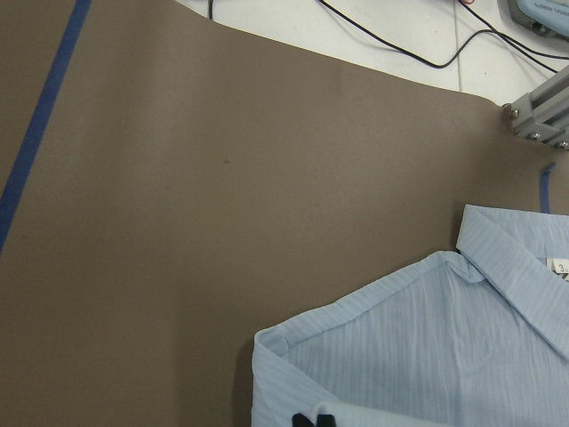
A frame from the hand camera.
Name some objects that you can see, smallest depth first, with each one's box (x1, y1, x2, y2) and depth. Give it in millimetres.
blue tape strip: [0, 0, 92, 254]; 242 mm
light blue shirt: [252, 205, 569, 427]; 296 mm
blue tape strip: [540, 163, 557, 214]; 369 mm

